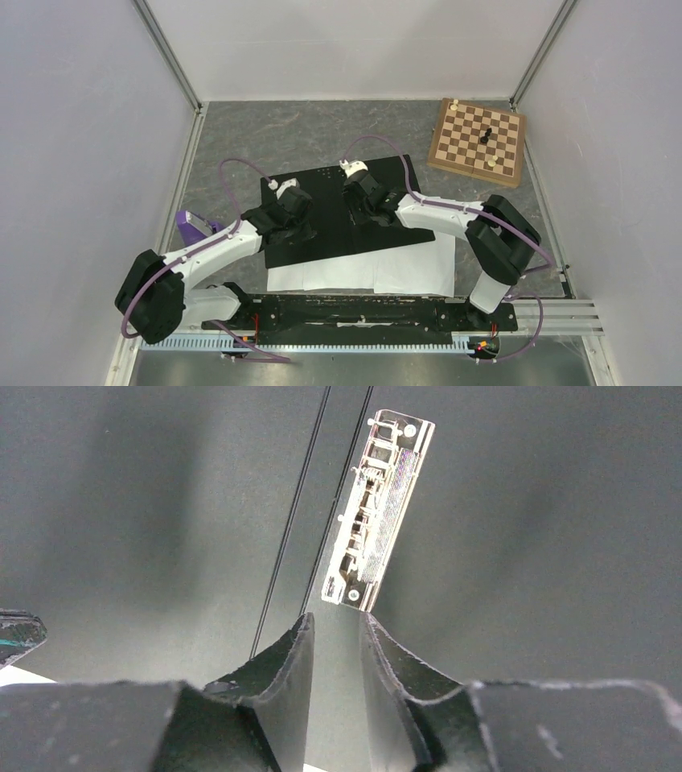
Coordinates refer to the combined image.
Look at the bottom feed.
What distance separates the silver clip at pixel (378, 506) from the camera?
17.9 centimeters
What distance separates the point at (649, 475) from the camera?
16.7 centimeters
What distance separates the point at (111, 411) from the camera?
18.0 centimeters
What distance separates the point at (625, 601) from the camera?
17.9 centimeters
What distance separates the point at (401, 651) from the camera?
10.0 centimeters
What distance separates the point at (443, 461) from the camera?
17.3 centimeters
